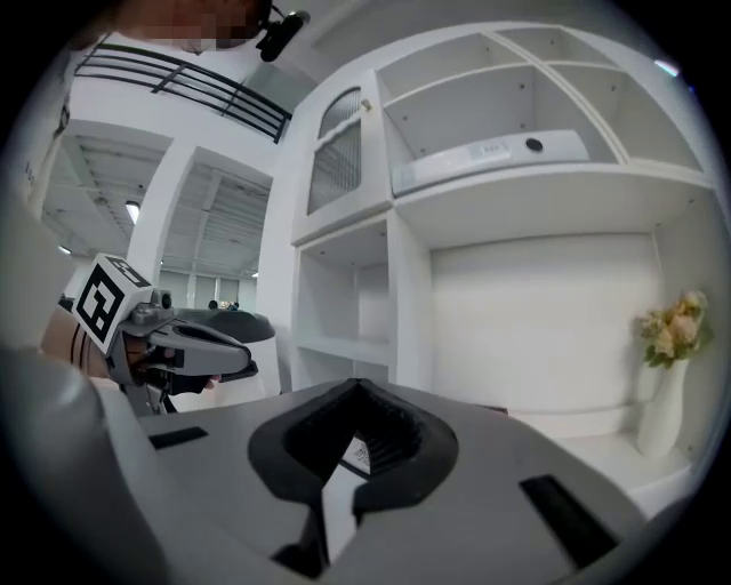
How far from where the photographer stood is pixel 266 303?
3.628ft

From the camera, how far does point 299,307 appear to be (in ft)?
1.390

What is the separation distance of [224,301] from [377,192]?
6619mm

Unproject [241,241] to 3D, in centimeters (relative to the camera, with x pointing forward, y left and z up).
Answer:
(314.0, 253.7, 113.3)

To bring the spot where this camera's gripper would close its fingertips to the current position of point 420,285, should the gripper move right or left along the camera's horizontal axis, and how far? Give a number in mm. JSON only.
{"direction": "right", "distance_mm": 134}

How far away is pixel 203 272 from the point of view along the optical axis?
444.7 centimetres

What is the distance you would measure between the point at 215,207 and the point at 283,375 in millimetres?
2618

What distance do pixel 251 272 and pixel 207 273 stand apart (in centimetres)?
164.5

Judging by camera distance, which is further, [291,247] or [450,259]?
[291,247]

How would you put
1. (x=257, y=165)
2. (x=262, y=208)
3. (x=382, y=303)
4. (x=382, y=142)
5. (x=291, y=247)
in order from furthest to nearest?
(x=262, y=208) > (x=257, y=165) > (x=291, y=247) > (x=382, y=303) > (x=382, y=142)

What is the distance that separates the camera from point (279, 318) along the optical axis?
0.963 metres

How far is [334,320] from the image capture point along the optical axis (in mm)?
519

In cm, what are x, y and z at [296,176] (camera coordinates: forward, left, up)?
(103.4, 45.9, 83.7)

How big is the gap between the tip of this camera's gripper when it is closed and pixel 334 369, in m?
0.438

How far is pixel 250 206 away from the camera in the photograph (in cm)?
206.1

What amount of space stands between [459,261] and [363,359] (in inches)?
13.99

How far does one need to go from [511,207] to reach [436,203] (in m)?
0.137

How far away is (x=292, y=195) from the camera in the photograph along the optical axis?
1015 millimetres

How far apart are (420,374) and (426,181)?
368 mm

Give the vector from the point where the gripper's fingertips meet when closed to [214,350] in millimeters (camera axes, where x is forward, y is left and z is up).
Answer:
(23, 132, 1)

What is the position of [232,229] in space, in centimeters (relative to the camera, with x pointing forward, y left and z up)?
(259.4, 234.3, 120.1)

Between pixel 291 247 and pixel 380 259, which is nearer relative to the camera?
pixel 380 259

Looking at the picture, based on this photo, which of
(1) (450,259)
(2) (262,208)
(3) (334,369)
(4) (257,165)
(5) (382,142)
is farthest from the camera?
(2) (262,208)

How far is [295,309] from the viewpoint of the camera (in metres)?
0.420

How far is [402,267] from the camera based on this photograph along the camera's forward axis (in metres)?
0.283

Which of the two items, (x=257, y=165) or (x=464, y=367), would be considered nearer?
(x=464, y=367)

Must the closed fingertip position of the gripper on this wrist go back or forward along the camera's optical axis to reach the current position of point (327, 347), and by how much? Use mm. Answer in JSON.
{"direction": "forward", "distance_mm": 237}
